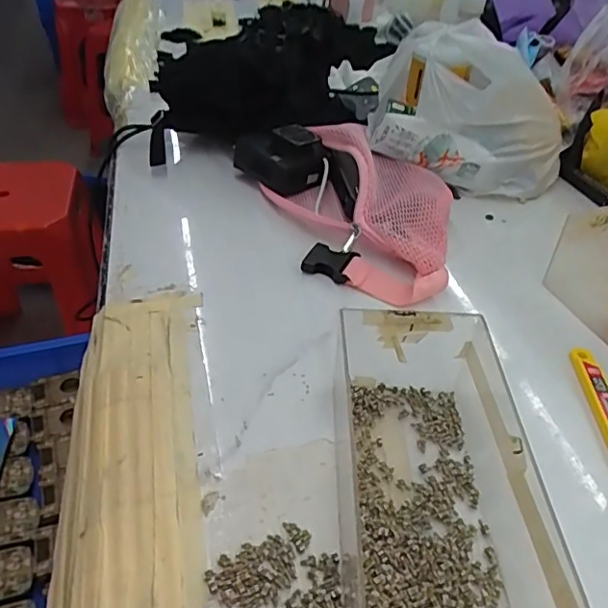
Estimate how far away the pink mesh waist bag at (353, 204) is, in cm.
52.1
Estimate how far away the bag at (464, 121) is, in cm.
60.5
